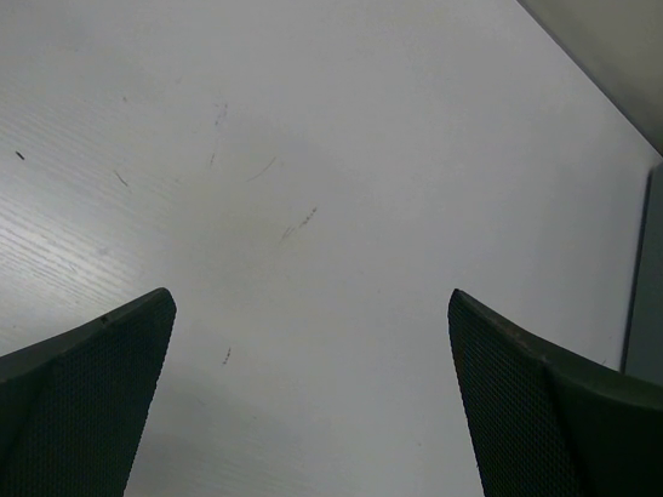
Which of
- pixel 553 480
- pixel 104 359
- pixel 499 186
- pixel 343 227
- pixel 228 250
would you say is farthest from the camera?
pixel 499 186

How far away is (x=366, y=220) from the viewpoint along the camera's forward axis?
1.391ft

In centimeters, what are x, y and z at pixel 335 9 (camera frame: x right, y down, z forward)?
(0.3, -22.1, 43.5)

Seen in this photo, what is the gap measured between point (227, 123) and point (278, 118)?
45 mm

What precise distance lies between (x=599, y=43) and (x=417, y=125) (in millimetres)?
349

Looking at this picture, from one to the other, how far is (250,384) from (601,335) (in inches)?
17.73

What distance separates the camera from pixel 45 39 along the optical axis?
0.311 metres

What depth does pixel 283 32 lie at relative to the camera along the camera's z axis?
0.404 meters

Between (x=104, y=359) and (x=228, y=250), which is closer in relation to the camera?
(x=104, y=359)

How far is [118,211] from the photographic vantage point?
32.1 centimetres

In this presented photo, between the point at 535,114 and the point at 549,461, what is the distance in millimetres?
564

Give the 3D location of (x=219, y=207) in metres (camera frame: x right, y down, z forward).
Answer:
(-0.084, -0.031, 0.357)

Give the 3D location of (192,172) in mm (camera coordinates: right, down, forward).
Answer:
(-103, -56, 350)

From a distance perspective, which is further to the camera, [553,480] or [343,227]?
[343,227]

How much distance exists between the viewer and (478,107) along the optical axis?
0.517 m

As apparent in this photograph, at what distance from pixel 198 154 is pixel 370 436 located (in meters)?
0.267

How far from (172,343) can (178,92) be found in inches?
7.23

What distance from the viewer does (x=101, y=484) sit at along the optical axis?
10.2cm

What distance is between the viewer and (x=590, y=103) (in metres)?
0.633

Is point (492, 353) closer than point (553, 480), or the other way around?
point (553, 480)

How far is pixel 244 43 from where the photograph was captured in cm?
38.4

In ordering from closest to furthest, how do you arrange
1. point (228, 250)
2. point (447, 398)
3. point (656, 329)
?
1. point (228, 250)
2. point (447, 398)
3. point (656, 329)

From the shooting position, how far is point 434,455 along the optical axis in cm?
43.1
